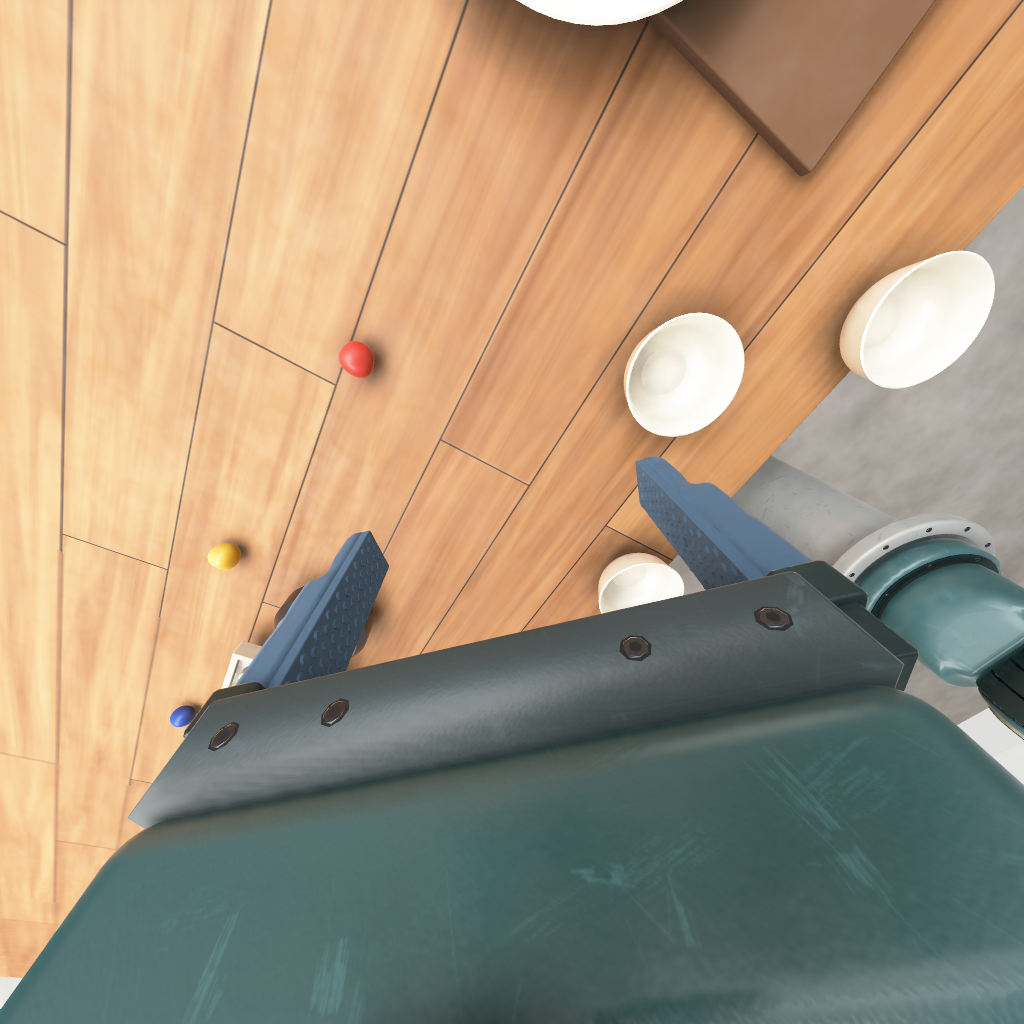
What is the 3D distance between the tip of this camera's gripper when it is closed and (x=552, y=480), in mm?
343

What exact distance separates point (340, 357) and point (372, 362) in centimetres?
3.1

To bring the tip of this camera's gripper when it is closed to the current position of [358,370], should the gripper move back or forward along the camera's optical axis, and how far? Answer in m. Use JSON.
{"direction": "forward", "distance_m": 0.230}

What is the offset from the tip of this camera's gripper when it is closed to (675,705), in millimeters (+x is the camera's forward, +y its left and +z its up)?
(-105, -24, -23)

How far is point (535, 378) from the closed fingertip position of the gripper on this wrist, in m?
0.32

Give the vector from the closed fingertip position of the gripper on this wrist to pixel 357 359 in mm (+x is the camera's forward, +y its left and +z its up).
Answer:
(225, 157, 160)

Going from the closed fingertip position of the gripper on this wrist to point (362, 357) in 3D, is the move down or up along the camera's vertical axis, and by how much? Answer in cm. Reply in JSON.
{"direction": "up", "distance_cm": 16.3}

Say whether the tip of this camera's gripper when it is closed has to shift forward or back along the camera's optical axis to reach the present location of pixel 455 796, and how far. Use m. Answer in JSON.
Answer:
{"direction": "back", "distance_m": 0.108}

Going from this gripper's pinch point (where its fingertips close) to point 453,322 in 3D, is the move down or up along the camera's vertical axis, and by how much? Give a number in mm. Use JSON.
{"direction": "up", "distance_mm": 207}

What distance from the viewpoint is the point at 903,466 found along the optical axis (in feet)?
4.50

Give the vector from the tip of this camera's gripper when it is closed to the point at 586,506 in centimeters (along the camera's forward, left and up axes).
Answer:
(35.6, -10.7, 1.0)

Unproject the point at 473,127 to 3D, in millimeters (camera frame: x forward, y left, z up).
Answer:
(322, 34, 340)

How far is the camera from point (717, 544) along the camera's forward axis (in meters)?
0.09

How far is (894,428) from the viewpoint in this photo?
1.30 m

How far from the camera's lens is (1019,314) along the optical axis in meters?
1.14

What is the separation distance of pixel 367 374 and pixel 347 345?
0.106ft

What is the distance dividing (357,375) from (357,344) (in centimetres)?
3.1

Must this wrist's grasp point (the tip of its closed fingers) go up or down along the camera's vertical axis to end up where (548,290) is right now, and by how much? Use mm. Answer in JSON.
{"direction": "up", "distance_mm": 235}

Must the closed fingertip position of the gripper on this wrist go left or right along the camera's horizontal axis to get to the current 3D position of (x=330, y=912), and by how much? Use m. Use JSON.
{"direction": "left", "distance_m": 0.016}

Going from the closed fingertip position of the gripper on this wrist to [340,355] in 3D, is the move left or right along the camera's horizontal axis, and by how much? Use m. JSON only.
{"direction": "left", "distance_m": 0.174}
